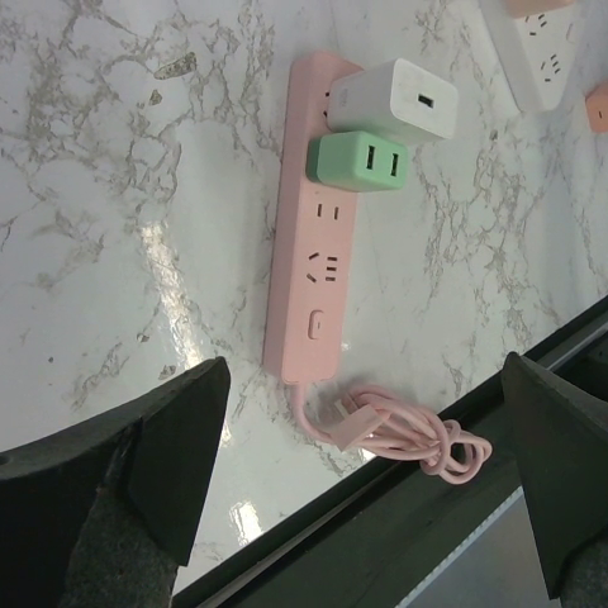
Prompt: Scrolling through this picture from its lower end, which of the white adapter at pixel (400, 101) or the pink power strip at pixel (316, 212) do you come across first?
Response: The pink power strip

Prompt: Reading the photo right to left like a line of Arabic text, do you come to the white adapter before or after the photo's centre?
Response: Before

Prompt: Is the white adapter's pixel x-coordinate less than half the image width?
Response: No

